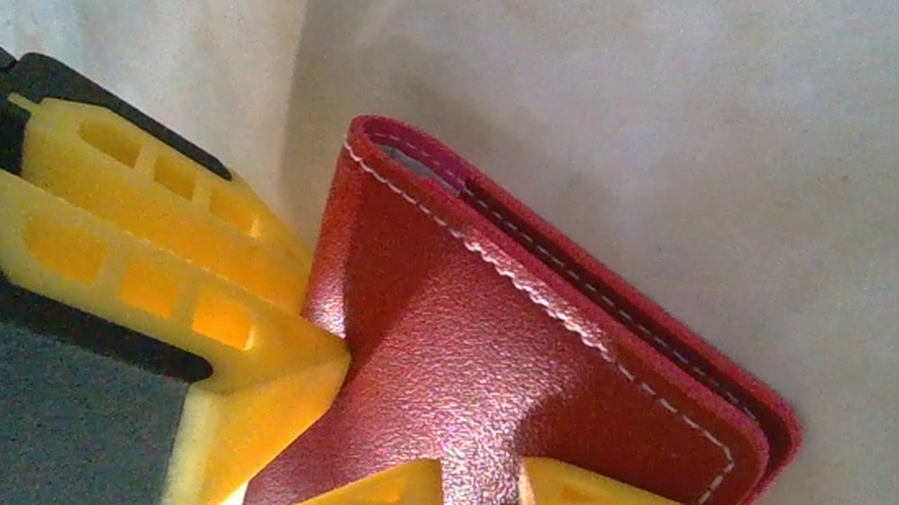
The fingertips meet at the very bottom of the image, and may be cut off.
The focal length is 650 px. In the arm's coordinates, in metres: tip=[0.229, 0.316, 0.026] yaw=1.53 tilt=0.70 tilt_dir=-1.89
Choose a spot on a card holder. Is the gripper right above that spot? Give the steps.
Card holder: at (513, 339)
Going straight down, the gripper lands at: (503, 476)
Offset right in the picture ≈ 0.002 m
Offset up in the picture ≈ 0.022 m
Picture right, in the arm's axes = (cos(yaw), sin(yaw)) = (cos(1.53), sin(1.53)) = (0.041, 0.999)
Picture up, in the arm's axes = (-sin(yaw), cos(yaw)) = (-0.999, 0.041)
Move = offset right * picture right + offset up * picture up = 0.002 * (0.041, 0.999) + 0.022 * (-0.999, 0.041) = (-0.022, 0.003) m
Goal = tip + move = (0.229, 0.316) + (-0.022, 0.003) = (0.207, 0.319) m
Length of the move = sqrt((-0.022)^2 + 0.003^2) = 0.022 m
Lined up (within 0.02 m)? 0.022 >= 0.02, so no
